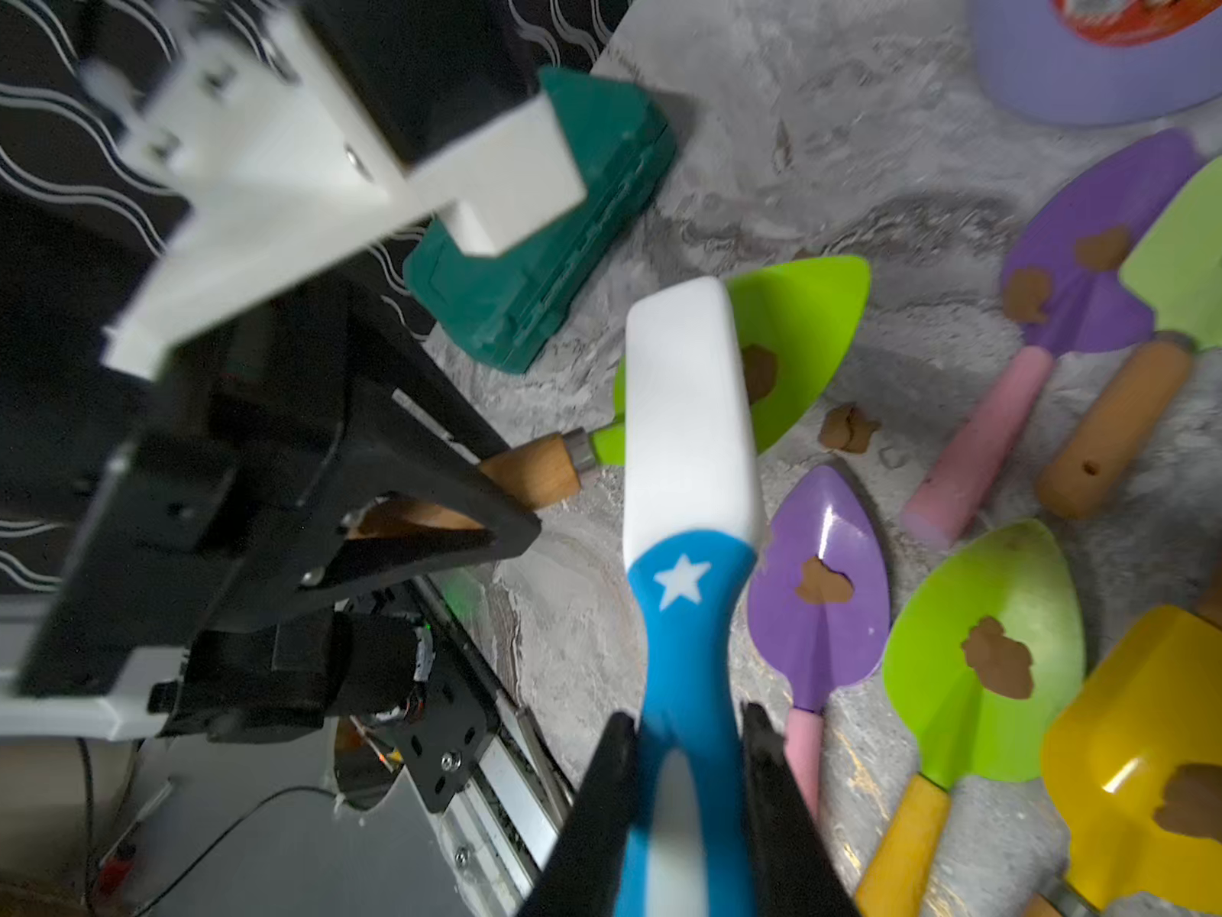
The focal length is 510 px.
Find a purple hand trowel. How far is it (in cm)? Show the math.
Position in the image: (819, 609)
Opposite edges: (747, 616), (878, 661)
Apparent span = √((878 − 747)² + (661 − 616)²) = 139 px
Physical span ≈ 6.7 cm
Depth = focal length × physical span ÷ apparent span = 510 × 6.7 ÷ 139 = 24.6 cm
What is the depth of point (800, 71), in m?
0.395
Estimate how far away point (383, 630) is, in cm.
36.0
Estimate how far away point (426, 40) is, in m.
0.087
